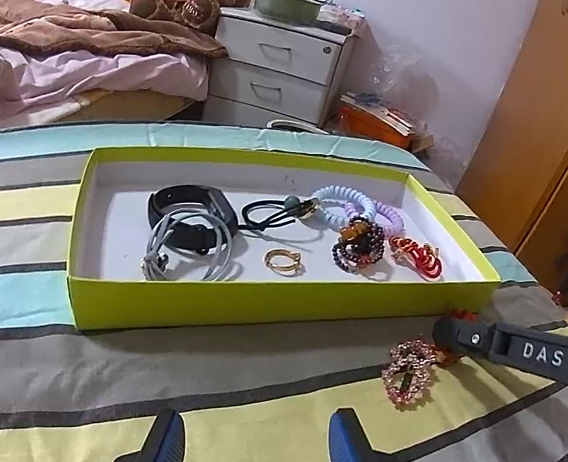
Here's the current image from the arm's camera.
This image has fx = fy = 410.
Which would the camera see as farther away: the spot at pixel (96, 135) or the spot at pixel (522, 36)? the spot at pixel (522, 36)
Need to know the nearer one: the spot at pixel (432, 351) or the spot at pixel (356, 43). the spot at pixel (432, 351)
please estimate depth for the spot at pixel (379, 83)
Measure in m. approx. 1.55 meters
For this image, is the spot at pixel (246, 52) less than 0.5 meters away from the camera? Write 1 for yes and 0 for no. 0
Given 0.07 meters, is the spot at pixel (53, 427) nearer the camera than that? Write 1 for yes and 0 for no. 0
